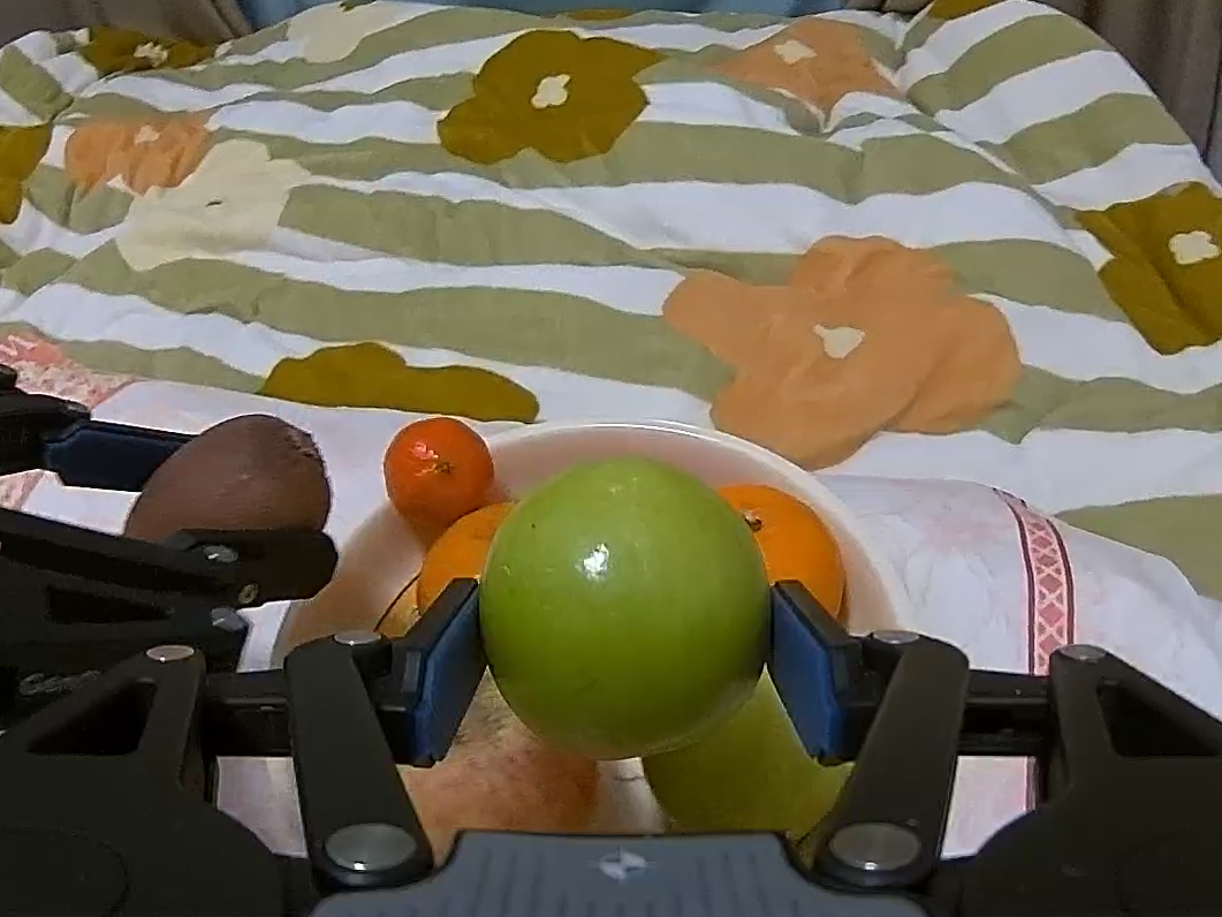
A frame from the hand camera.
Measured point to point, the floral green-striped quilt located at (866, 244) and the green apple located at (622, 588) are twenty-six inches apart.
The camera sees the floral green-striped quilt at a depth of twenty-eight inches.
